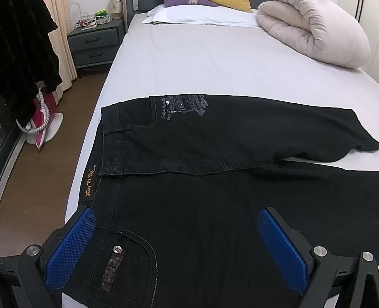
Tell me the distance from the viewpoint to the spot at pixel (x=262, y=122). Report lengths in centimetres. Answer: 50.0 centimetres
Can you see whether the riveted pocket @ (x=124, y=262) or the spot at pixel (x=261, y=80) is farther from the camera? Answer: the spot at pixel (x=261, y=80)
Is it the spot at pixel (x=159, y=126) or the spot at pixel (x=149, y=227) that's closer to the camera? Answer: the spot at pixel (x=149, y=227)
Between the spot at pixel (x=335, y=161) and the orange-lettered label @ (x=89, y=182), which is at greater depth? Answer: the spot at pixel (x=335, y=161)
Let me know the depth of the spot at pixel (x=330, y=71). Report lengths in centimetres. Answer: 89.2 centimetres
distance camera the spot at pixel (x=145, y=214)
Report lengths in centimetres. Answer: 32.7 centimetres
